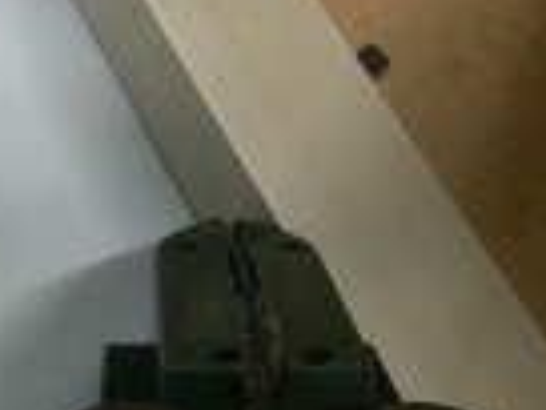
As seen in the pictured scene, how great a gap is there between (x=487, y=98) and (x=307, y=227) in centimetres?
8.0

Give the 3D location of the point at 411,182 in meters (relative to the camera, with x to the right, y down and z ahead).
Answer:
(0.018, -0.003, 0.119)

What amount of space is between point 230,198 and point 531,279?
6.7 centimetres

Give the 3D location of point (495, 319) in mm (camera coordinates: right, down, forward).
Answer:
(27, 14, 113)

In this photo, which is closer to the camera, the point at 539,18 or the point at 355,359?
the point at 355,359

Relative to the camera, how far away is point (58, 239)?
0.114 m

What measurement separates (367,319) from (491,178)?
6.8cm

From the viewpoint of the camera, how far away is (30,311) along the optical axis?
108 millimetres

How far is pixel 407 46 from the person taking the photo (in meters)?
0.170

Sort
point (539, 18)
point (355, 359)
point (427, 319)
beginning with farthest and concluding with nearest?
1. point (539, 18)
2. point (427, 319)
3. point (355, 359)

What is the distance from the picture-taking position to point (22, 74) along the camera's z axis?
12.6cm

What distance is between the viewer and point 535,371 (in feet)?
0.366

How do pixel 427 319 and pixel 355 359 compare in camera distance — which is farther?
pixel 427 319

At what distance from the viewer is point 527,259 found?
156 millimetres

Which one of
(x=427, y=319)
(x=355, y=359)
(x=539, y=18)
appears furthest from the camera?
(x=539, y=18)

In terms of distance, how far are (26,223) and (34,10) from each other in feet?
0.105

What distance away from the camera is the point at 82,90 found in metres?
0.115

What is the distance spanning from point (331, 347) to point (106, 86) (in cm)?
5.3

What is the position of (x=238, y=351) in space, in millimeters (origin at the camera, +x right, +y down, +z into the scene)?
(-3, 14, 80)

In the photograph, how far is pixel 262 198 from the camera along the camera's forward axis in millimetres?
103

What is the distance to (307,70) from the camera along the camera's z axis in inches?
4.76

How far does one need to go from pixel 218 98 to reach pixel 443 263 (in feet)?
0.115
